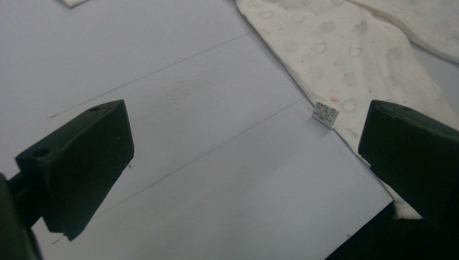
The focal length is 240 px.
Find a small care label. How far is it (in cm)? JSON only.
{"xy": [326, 113], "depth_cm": 19.2}
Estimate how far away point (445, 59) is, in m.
0.245
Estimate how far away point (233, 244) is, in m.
0.157
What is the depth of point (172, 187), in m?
0.170
